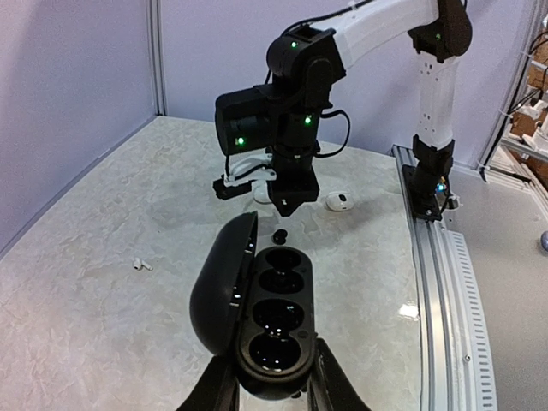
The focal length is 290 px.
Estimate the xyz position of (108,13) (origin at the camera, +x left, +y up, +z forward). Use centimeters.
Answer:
(39.7, 45.8, 52.9)

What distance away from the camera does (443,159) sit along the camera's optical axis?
506 millimetres

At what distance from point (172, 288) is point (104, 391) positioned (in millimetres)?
175

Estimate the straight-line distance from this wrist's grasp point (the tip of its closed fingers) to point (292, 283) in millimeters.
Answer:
26

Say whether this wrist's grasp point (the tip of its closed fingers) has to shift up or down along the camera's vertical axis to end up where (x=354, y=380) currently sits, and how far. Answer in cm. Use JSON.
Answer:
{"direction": "down", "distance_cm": 16.6}

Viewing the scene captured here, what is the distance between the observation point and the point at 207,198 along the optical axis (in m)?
0.545

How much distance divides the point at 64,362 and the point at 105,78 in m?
0.635

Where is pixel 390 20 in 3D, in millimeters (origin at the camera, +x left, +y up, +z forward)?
(-145, 221, 287)

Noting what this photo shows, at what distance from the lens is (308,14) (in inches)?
24.32

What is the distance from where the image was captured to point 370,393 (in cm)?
28.7

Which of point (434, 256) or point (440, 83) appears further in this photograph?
point (434, 256)

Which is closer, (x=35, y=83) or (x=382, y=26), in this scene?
(x=382, y=26)

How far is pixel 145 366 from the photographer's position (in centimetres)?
29.4

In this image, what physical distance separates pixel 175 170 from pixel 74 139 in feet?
0.862

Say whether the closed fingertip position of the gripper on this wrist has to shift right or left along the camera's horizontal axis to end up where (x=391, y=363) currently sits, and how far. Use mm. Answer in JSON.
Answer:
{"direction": "right", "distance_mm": 155}

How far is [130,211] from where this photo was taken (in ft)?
1.640

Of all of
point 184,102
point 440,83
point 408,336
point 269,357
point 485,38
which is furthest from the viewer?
point 184,102

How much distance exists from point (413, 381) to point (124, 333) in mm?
380

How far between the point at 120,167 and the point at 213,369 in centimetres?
64.2

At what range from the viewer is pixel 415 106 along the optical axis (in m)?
0.700

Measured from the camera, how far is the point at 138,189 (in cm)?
55.0

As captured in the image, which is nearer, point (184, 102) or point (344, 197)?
point (344, 197)

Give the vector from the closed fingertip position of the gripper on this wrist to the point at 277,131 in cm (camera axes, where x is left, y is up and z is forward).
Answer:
(-0.7, 13.6, 24.9)

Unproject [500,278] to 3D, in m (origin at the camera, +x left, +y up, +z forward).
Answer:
(-0.436, -0.147, 0.424)

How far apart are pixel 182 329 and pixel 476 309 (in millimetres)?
454

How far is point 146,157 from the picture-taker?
2.103 ft

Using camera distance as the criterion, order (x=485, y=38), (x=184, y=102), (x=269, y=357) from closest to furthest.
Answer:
(x=269, y=357), (x=485, y=38), (x=184, y=102)
